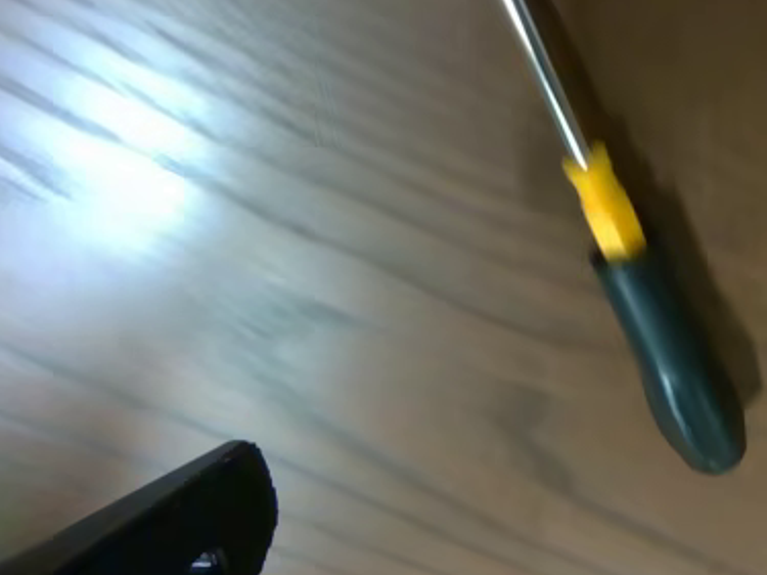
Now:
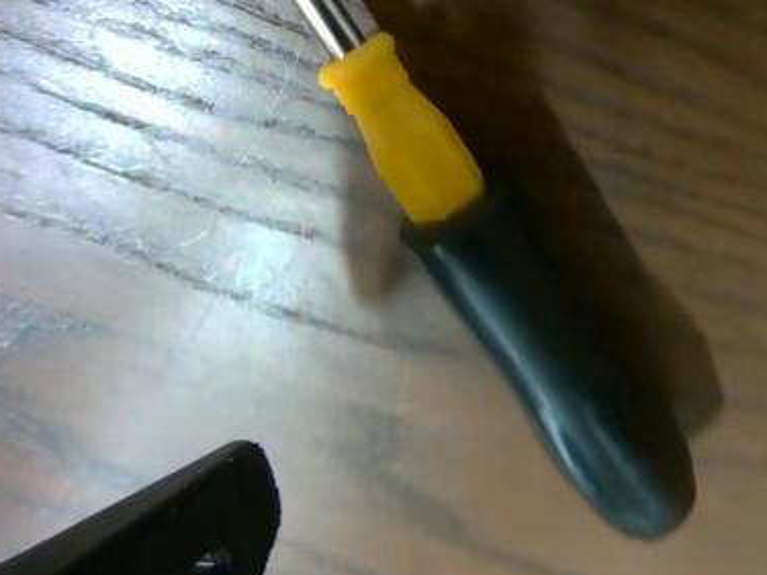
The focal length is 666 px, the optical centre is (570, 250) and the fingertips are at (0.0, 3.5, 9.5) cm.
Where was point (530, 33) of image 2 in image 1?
[674, 141]
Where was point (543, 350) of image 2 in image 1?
[668, 338]
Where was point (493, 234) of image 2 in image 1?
[651, 267]
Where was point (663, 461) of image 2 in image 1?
[733, 418]
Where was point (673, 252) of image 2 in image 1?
[739, 283]
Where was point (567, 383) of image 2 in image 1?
[681, 360]
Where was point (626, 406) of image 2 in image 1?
[713, 377]
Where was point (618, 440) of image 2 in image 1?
[710, 399]
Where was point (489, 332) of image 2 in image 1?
[637, 326]
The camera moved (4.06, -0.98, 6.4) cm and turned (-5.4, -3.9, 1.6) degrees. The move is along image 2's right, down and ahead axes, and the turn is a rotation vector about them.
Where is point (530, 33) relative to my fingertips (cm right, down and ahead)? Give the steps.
In image 1: (674, 141)
Lens distortion: small
With the camera's turn undone = (674, 141) rotated by (5.4, 3.9, -1.6) degrees = (720, 70)
Parallax in x = 720 - 530 = 190 px
Pixels from centre = 720 - 570 = 150 px
Depth = (focal length * move right - pixels from centre * move ahead) / parallax = (666 * 4.06 - 150 * 6.4) / 190 = (2703.96 - 960) / 190 = 1743.96 / 190 = 9.2 cm
Right of the camera = (x - centre x) * depth / focal length = (530 - 570) * 9.2 / 666 = -0.6 cm
Down from the camera = (y - centre y) * depth / focal length = (33 - 250) * 9.2 / 666 = -3.0 cm
Offset = (right, down, depth) - fingertips = (-0.6, -3.0, 9.2) - (0.0, 3.5, 9.5) = (-0.6, -6.5, -0.3) cm
If I closed now, would that point be between the fingertips? no
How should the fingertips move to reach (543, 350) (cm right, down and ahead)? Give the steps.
In image 1: (668, 338)
Lens distortion: small
With the camera's turn undone = (668, 338) rotated by (5.4, 3.9, -1.6) degrees = (715, 272)
Parallax in x = 715 - 543 = 172 px
Pixels from centre = 715 - 570 = 145 px
Depth = (focal length * move right - pixels from centre * move ahead) / parallax = (666 * 4.06 - 145 * 6.4) / 172 = (2703.96 - 928) / 172 = 1775.96 / 172 = 10.3 cm
Right of the camera = (x - centre x) * depth / focal length = (543 - 570) * 10.3 / 666 = -0.4 cm
Down from the camera = (y - centre y) * depth / focal length = (350 - 250) * 10.3 / 666 = 1.5 cm
Offset = (right, down, depth) - fingertips = (-0.4, 1.5, 10.3) - (0.0, 3.5, 9.5) = (-0.4, -2.0, 0.8) cm
If I closed now, would that point be between the fingertips? no
